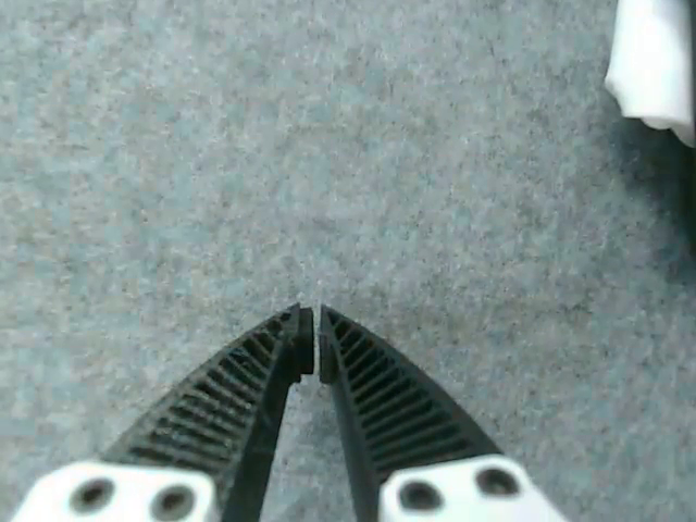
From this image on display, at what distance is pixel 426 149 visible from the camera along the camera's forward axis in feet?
0.496

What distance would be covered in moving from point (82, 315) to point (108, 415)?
2.9 centimetres

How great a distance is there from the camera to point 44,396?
135mm

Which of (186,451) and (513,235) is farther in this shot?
(513,235)

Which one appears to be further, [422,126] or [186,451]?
[422,126]

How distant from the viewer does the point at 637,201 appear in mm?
154

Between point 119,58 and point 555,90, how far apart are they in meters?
0.134

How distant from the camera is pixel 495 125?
15.4 centimetres

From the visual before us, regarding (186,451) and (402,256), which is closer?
(186,451)

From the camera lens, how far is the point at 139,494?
0.236 ft

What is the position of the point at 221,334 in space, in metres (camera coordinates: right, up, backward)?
(-0.039, -0.021, -0.141)

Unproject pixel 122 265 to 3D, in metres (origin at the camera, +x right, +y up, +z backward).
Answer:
(-0.067, -0.001, -0.141)

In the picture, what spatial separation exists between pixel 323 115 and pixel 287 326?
0.219ft

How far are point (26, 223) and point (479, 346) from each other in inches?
5.32

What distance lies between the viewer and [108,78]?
146 mm

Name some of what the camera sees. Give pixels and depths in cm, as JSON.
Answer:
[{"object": "white shirt", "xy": [655, 60], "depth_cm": 12.4}]

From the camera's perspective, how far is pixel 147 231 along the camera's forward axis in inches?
5.60

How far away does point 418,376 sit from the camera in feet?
0.336
